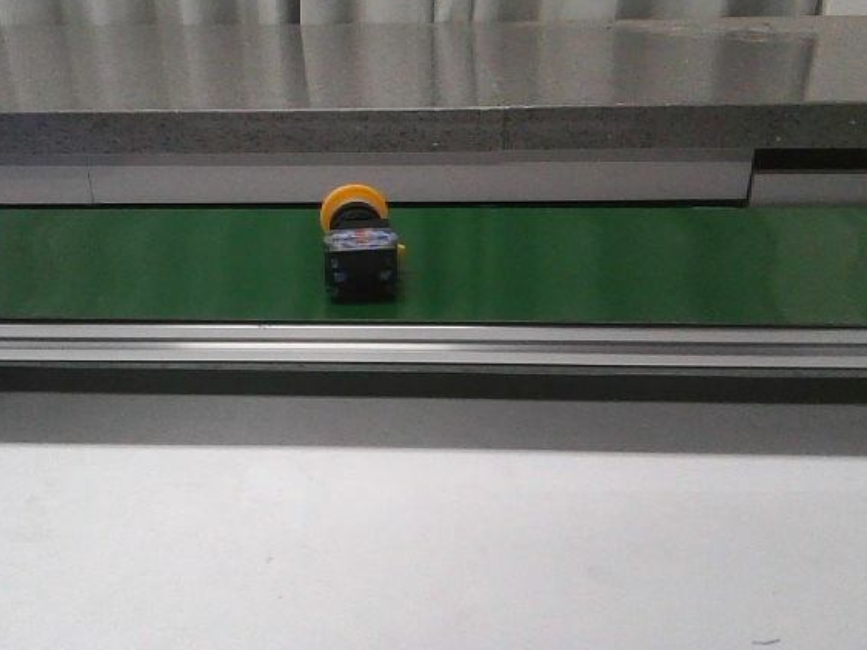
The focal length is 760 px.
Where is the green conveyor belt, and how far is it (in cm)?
(139, 265), 41.9 cm
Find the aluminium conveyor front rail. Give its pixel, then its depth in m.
(139, 345), 0.369 m
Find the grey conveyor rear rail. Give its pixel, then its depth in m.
(843, 177), 0.669 m
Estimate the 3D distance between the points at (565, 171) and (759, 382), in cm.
30.1
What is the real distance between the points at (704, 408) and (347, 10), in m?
1.017
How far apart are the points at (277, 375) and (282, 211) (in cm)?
10.8
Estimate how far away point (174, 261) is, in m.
0.421
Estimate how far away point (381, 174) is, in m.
0.690
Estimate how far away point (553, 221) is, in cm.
46.1
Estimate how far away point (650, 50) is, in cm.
130.1
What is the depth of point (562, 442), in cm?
38.0
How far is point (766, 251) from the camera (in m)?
0.417
